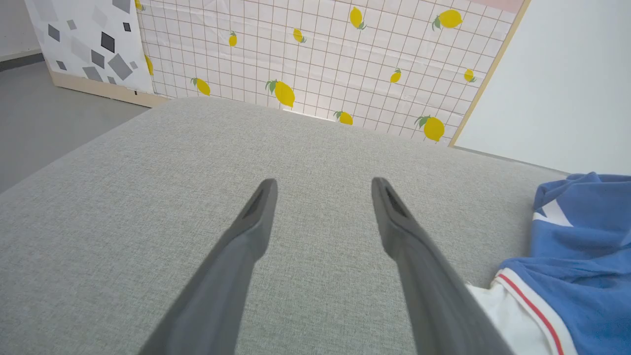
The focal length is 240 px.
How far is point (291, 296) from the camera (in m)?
0.170
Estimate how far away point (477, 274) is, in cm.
20.4
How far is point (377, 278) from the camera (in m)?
0.189
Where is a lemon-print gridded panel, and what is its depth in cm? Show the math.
Position in the image: (315, 59)
Edges: (154, 72), (491, 72)
Apparent span = 491 − 154 = 337 px
Actual span ≈ 123.3 cm
Distance from the camera = focal length × actual span / apparent span = 240 × 123.3 / 337 = 87.8 cm
